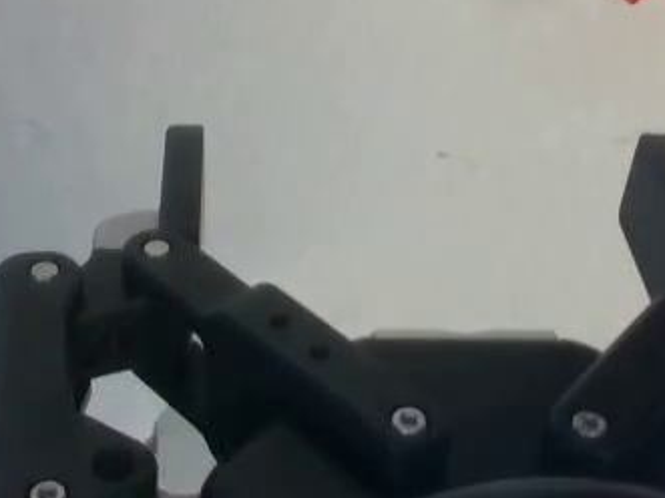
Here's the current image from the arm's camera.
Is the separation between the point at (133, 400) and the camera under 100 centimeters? Yes
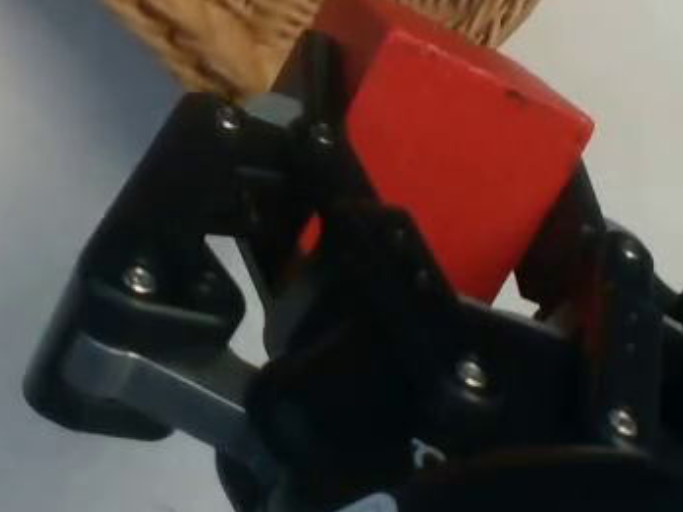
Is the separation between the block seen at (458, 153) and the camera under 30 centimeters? Yes
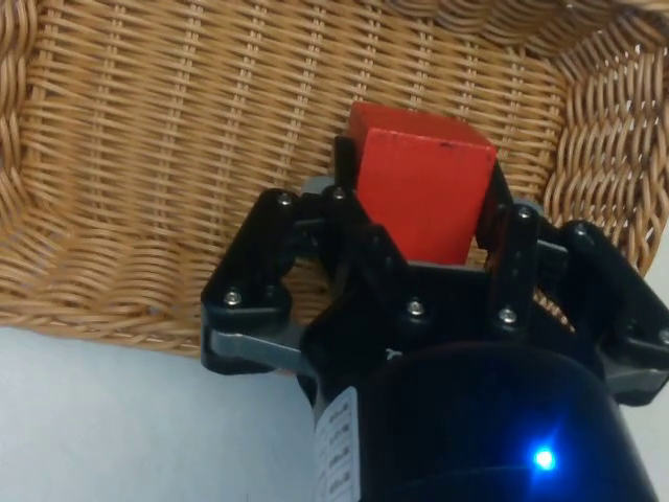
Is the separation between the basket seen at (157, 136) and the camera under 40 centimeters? Yes
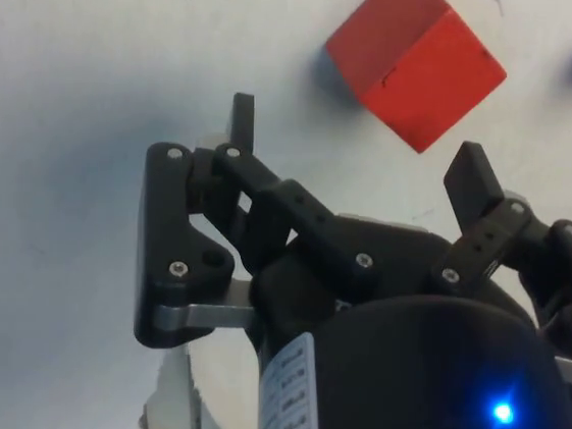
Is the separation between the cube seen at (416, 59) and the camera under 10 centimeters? No
